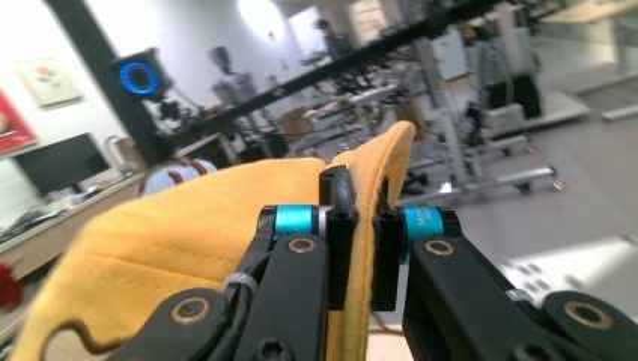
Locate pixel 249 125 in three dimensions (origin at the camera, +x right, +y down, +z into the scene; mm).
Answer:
(-790, -617, 3677)

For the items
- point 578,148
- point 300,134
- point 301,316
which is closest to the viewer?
point 301,316

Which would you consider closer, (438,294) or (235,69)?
(438,294)

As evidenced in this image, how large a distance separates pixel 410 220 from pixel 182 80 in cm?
364.9

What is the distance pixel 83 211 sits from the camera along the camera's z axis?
2.422 m

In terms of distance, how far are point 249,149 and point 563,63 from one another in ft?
11.382

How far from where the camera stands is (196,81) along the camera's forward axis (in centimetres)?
340.2

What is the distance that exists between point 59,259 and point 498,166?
3.001 metres

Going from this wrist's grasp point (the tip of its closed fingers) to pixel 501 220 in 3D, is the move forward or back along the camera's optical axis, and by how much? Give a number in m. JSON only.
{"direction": "forward", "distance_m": 1.468}

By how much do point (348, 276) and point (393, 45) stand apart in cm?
82.5

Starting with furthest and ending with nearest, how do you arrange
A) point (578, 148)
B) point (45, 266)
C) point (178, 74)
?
1. point (178, 74)
2. point (45, 266)
3. point (578, 148)

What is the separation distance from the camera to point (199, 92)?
3.395 metres

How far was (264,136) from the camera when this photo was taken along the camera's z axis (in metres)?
3.770

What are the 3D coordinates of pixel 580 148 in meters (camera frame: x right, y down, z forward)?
(1.498, -0.186, 1.860)

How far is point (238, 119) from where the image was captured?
3.441ft

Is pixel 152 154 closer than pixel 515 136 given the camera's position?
Yes

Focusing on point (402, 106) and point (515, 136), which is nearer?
point (515, 136)

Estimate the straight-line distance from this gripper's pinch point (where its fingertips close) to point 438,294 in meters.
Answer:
0.056

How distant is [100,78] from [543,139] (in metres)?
2.444

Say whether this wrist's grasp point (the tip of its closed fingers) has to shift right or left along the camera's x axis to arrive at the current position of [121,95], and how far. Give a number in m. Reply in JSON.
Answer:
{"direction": "left", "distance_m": 0.671}

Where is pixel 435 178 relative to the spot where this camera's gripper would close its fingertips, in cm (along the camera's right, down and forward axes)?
(79.0, -2.3, 213.0)

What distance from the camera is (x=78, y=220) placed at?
2.379 metres

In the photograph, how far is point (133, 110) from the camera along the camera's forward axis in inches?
43.95

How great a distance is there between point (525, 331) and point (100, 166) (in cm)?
361.7

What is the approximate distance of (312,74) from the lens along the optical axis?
895 millimetres

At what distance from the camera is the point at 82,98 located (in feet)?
10.229

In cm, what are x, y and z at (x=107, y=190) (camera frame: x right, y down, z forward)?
(-174.7, 8.1, 267.8)
